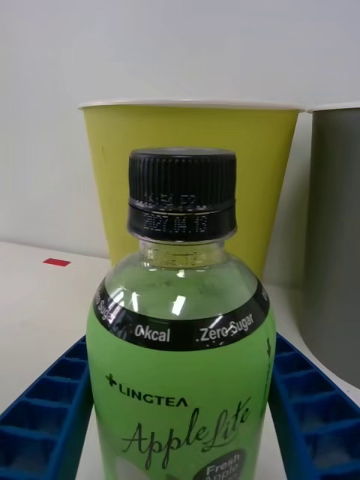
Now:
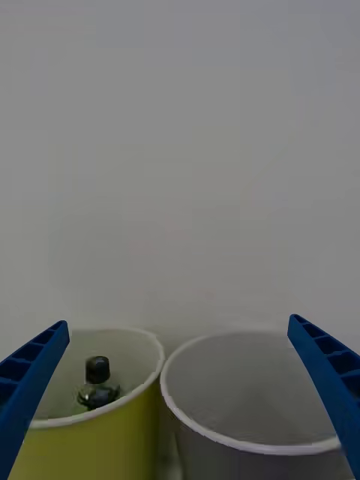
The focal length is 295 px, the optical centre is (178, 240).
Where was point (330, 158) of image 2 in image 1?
out of view
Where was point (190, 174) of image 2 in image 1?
out of view
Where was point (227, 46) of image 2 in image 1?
out of view
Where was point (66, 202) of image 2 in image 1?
out of view
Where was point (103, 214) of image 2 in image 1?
out of view
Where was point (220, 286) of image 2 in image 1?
out of view
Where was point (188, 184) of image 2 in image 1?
out of view
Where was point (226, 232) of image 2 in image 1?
out of view
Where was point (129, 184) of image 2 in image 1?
out of view
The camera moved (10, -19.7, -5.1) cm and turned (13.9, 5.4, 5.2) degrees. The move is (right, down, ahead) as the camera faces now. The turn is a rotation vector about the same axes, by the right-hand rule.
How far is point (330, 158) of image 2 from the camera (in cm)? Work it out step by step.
Same point in image 1: out of view, so can't triangulate
Depth ≈ 34.5 cm
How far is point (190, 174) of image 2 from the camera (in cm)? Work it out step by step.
Same point in image 1: out of view, so can't triangulate
Depth ≈ 37.2 cm
